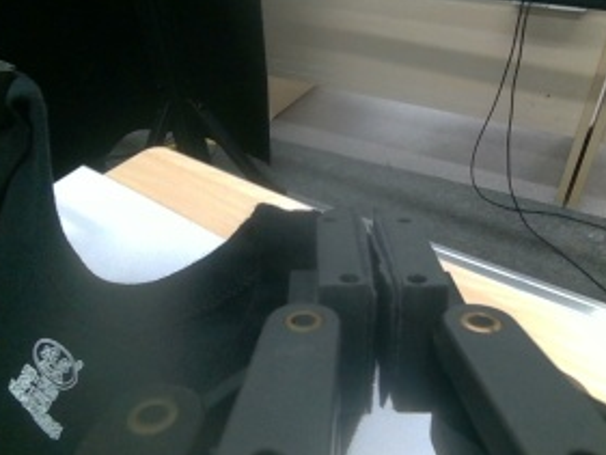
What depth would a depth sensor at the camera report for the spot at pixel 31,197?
0.20 metres.
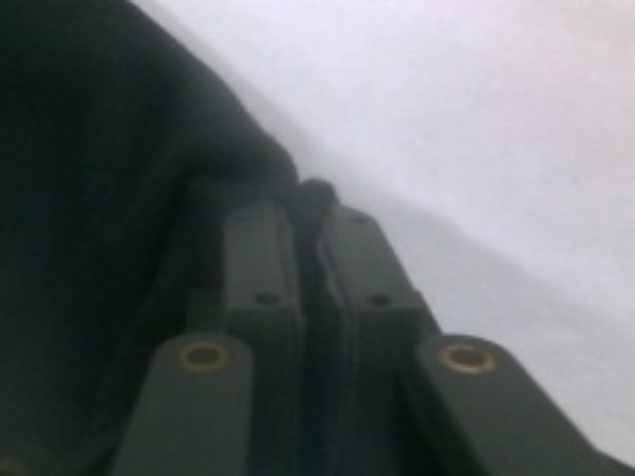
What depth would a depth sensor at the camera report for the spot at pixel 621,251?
0.12 metres.
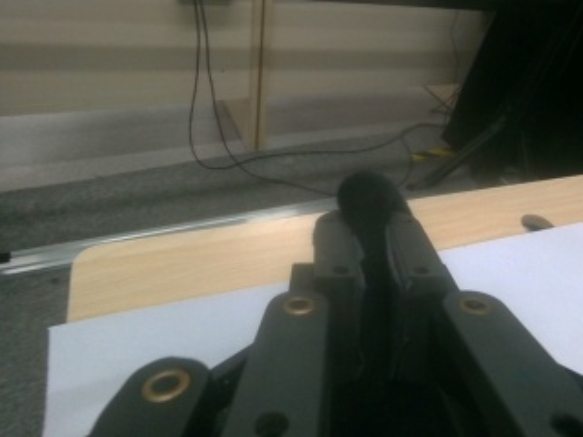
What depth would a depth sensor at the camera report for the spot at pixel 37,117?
1.63 metres.
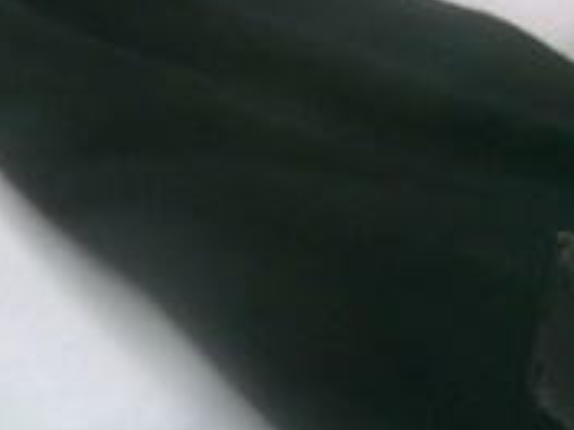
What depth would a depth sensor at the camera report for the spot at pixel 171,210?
0.19 metres.
